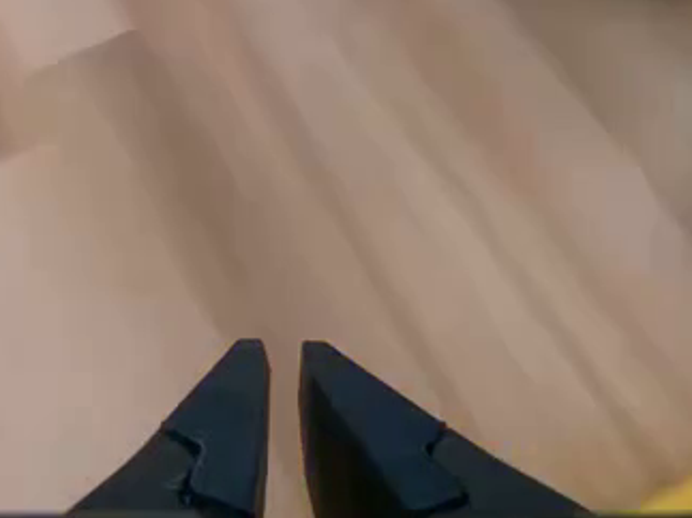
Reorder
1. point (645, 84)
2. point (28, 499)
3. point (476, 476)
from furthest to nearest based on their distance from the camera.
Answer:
point (645, 84) → point (28, 499) → point (476, 476)

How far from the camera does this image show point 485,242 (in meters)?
0.223

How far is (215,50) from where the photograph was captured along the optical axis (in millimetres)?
231

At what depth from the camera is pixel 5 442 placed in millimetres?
183

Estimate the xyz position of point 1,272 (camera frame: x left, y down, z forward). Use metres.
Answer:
(0.104, 0.004, 0.197)

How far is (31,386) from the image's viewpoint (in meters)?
0.188

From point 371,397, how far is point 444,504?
0.080 feet

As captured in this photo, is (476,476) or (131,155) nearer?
(476,476)

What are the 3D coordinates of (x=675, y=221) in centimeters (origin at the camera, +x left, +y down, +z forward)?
(-10.0, -1.2, 23.5)

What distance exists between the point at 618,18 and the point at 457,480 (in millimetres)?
232

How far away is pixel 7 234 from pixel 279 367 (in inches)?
3.66

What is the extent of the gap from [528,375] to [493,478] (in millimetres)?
149

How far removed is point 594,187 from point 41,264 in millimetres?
174

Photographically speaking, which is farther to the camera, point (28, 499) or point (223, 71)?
point (223, 71)

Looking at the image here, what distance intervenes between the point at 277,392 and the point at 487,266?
0.075 metres

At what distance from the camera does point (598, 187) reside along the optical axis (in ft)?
0.771

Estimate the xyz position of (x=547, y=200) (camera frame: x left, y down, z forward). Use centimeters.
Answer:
(-6.1, -1.9, 23.1)

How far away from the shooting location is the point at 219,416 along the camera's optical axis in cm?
7.6

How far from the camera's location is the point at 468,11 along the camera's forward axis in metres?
0.250

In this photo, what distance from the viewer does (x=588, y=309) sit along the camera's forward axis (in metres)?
0.221

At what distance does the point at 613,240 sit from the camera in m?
0.230

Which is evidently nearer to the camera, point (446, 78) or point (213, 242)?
point (213, 242)

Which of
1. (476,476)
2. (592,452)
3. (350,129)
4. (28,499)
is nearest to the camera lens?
(476,476)
